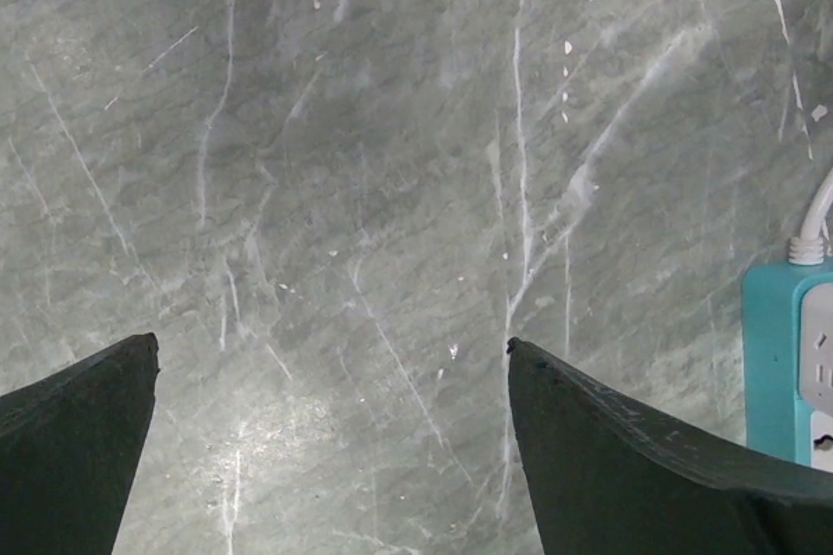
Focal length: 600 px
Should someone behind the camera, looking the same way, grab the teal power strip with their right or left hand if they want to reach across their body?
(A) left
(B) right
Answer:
A
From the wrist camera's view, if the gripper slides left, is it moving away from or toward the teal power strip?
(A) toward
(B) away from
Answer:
B
